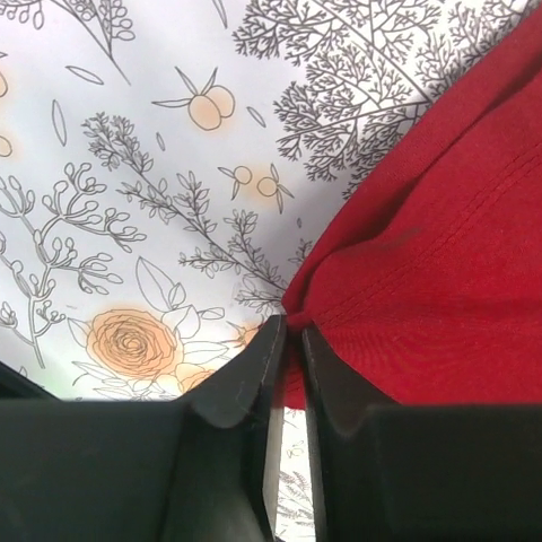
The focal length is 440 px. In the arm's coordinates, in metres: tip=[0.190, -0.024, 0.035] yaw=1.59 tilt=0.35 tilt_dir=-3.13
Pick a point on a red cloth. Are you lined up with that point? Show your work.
Red cloth: pixel (490, 270)
Spot straight below the gripper: (291, 296)
Offset right in the picture ≈ 0.070 m
Offset up in the picture ≈ 0.014 m
Picture right, in the arm's axes = (cos(yaw), sin(yaw)) = (cos(1.59), sin(1.59)) = (-0.019, 1.000)
Picture up, in the arm's axes = (-sin(yaw), cos(yaw)) = (-1.000, -0.019)
Move = offset right × picture right + offset up × picture up = 0.070 × (-0.019, 1.000) + 0.014 × (-1.000, -0.019) = (-0.015, 0.070) m
Target = tip + move = (0.190, -0.024) + (-0.015, 0.070) = (0.175, 0.046) m
Length of the move = √((-0.015)² + 0.070²) = 0.072 m
Lined up (within 0.02 m)? 0.072 ≥ 0.02, so no
